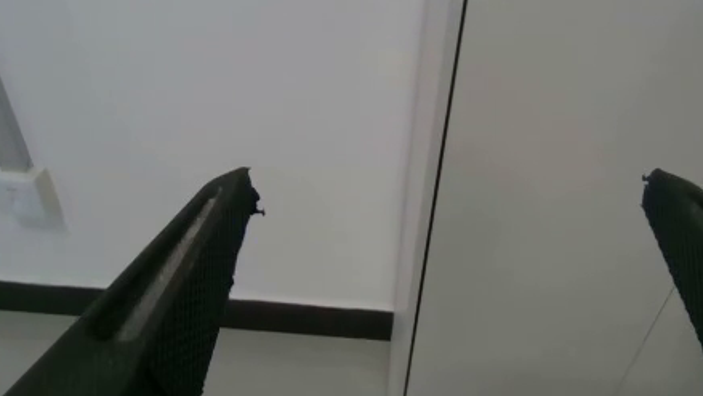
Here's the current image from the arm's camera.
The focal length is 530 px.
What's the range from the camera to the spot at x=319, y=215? 827 mm
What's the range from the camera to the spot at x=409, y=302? 546 mm
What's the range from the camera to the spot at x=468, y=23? 371 mm
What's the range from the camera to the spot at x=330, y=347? 938 mm
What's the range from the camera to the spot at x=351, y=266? 879 mm
